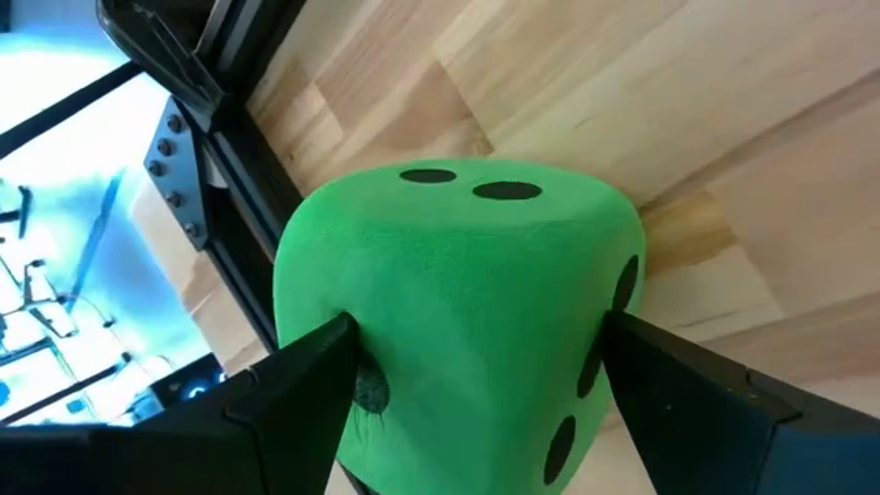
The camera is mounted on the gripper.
To center the green die located at (591, 316) on the tool axis, the gripper moves 22 mm to the right and 9 mm up.
